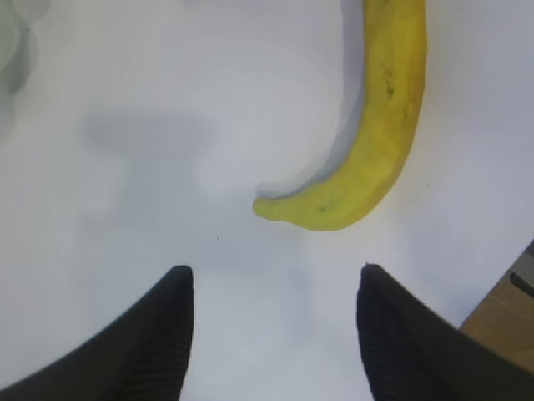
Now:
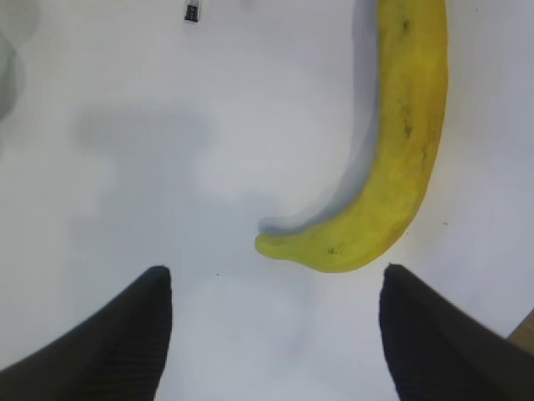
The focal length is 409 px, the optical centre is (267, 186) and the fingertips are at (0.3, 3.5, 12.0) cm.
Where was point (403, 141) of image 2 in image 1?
[386, 102]
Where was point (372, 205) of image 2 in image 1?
[359, 164]
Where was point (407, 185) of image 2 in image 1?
[390, 144]
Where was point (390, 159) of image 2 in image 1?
[375, 120]
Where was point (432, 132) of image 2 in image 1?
[412, 93]
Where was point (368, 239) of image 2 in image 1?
[356, 196]
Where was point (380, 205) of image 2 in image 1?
[366, 164]
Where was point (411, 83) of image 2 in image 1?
[393, 46]
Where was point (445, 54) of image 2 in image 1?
[424, 18]
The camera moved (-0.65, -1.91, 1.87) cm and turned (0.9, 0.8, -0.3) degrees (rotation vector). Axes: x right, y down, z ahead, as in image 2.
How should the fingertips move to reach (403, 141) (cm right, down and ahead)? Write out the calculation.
Match in image 1: (386, 102)
Lens distortion: small
With the camera's turn undone = (386, 102) rotated by (-0.9, -0.8, 0.3) degrees = (380, 110)
Shift in y = 110 - 141 = -31 px
Pixels from centre = 110 - 186 = -76 px
Depth = (focal length * move down - pixels from centre * move ahead) / shift = (409 * (-1.91) - (-76) * 1.87) / (-31) = (-781.19 - (-142.12)) / (-31) = -639.07 / (-31) = 20.6 cm
Right of the camera = (x - centre x) * depth / focal length = (403 - 267) * 20.6 / 409 = 6.8 cm
Down from the camera = (y - centre y) * depth / focal length = (141 - 186) * 20.6 / 409 = -2.3 cm
From the fingertips = (right, down, depth) - fingertips = (6.8, -2.3, 20.6) - (0.3, 3.5, 12.0) = (6.5, -5.8, 8.6) cm
Between the fingers? no
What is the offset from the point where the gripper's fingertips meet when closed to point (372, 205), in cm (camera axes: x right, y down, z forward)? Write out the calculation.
Match in image 1: (359, 164)
Lens distortion: small
With the camera's turn undone = (359, 164) rotated by (-0.9, -0.8, 0.3) degrees = (353, 171)
Shift in y = 171 - 205 = -34 px
Pixels from centre = 171 - 186 = -15 px
Depth = (focal length * move down - pixels from centre * move ahead) / shift = (409 * (-1.91) - (-15) * 1.87) / (-34) = (-781.19 - (-28.05)) / (-34) = -753.14 / (-34) = 22.2 cm
Right of the camera = (x - centre x) * depth / focal length = (372 - 267) * 22.2 / 409 = 5.7 cm
Down from the camera = (y - centre y) * depth / focal length = (205 - 186) * 22.2 / 409 = 1.0 cm
From the fingertips = (right, down, depth) - fingertips = (5.7, 1.0, 22.2) - (0.3, 3.5, 12.0) = (5.4, -2.5, 10.2) cm
Between the fingers? no
